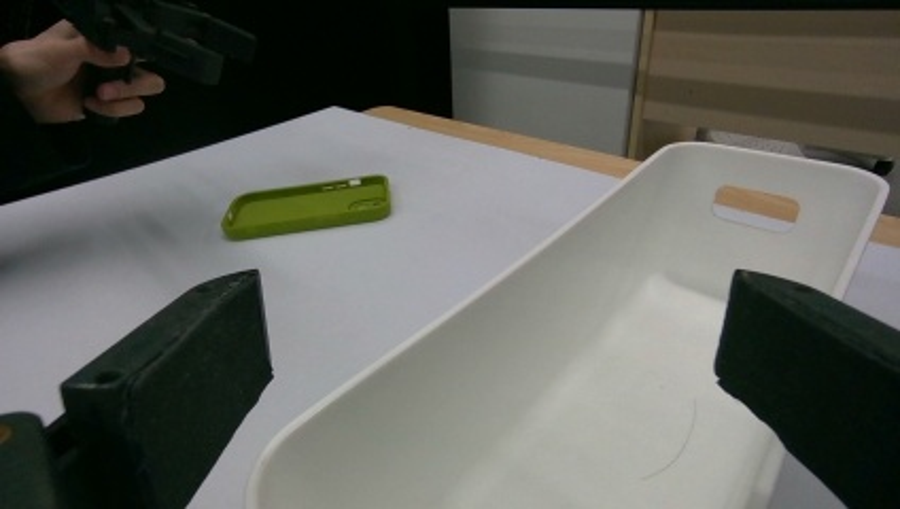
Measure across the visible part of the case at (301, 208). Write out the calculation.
Real size: about 15.2 cm
Endpoints: (224, 219), (388, 196)
Apparent size = sqrt((388 - 224)^2 + (219 - 196)^2) = 166 px
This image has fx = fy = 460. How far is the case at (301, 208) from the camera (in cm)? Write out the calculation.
Distance from the camera = focal length * real size / apparent size = 460 * 15.2 / 166 = 42.1 cm
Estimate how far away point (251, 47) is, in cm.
41.7
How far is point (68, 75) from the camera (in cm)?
35.0
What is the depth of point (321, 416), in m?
0.127
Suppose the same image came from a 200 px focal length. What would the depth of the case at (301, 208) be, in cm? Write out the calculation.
Distance from the camera = focal length * real size / apparent size = 200 * 15.2 / 166 = 18.3 cm
